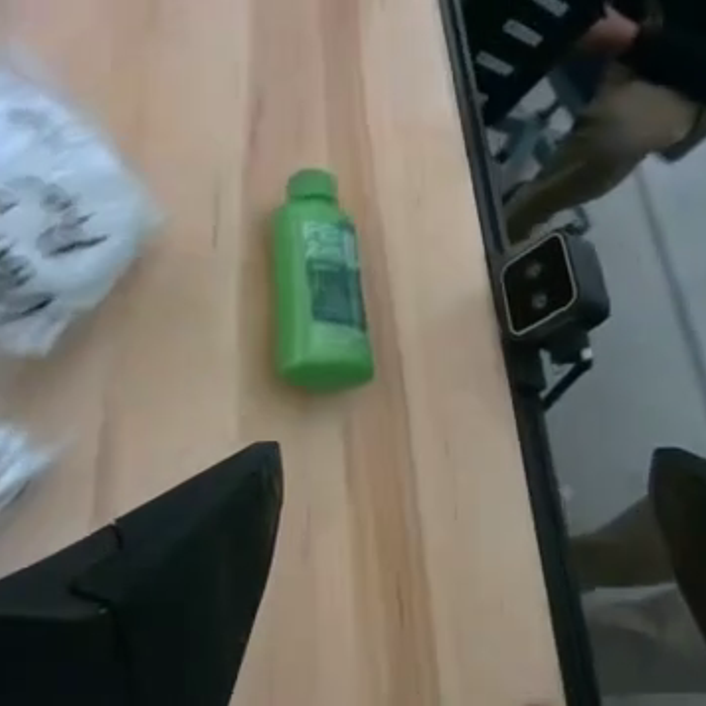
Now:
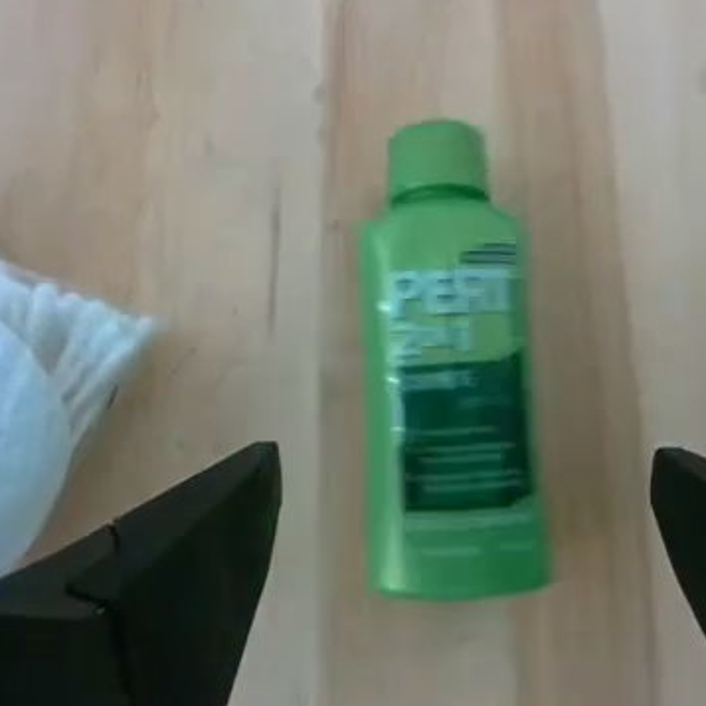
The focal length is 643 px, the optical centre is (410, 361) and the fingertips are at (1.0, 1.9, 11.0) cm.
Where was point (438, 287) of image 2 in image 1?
[326, 231]
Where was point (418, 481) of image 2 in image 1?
[318, 309]
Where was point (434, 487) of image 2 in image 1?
[327, 312]
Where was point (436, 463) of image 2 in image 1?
[328, 302]
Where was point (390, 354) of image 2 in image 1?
[305, 253]
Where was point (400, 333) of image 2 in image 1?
[311, 244]
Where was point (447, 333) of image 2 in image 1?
[331, 250]
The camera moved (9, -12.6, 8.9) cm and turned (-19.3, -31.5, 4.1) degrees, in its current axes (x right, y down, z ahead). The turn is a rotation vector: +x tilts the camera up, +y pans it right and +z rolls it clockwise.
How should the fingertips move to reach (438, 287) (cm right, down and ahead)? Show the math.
Match in image 1: (326, 231)
Lens distortion: small
Corrected for the turn = (326, 231) rotated by (19.3, 31.5, -4.1) degrees = (695, -58)
Disparity in y = -58 − 287 = -345 px
Pixels from centre = -58 − 361 = -419 px
Depth = (focal length × move down − pixels from centre × move ahead) ÷ disparity = (643 × (-12.6) − (-419) × 8.9) ÷ (-345) = (-8101.8 − (-3729.1)) ÷ (-345) = -4372.7 ÷ (-345) = 12.7 cm
Right of the camera = (x − centre x) × depth ÷ focal length = (438 − 410) × 12.7 ÷ 643 = 0.6 cm
Down from the camera = (y − centre y) × depth ÷ focal length = (287 − 361) × 12.7 ÷ 643 = -1.5 cm
Offset = (right, down, depth) − fingertips = (0.6, -1.5, 12.7) − (1.0, 1.9, 11.0) = (-0.4, -3.4, 1.7) cm
Would the fingertips close on that exact spot? no
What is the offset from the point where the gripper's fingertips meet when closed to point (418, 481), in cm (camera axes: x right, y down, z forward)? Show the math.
Match in image 1: (318, 309)
Lens distortion: small
Corrected for the turn = (318, 309) rotated by (19.3, 31.5, -4.1) degrees = (687, 49)
Disparity in y = 49 − 481 = -432 px
Pixels from centre = 49 − 361 = -312 px
Depth = (focal length × move down − pixels from centre × move ahead) ÷ disparity = (643 × (-12.6) − (-312) × 8.9) ÷ (-432) = (-8101.8 − (-2776.8)) ÷ (-432) = -5325 ÷ (-432) = 12.3 cm
Right of the camera = (x − centre x) × depth ÷ focal length = (418 − 410) × 12.3 ÷ 643 = 0.2 cm
Down from the camera = (y − centre y) × depth ÷ focal length = (481 − 361) × 12.3 ÷ 643 = 2.3 cm
Offset = (right, down, depth) − fingertips = (0.2, 2.3, 12.3) − (1.0, 1.9, 11.0) = (-0.8, 0.4, 1.3) cm
Would the fingertips close on that exact spot? maybe
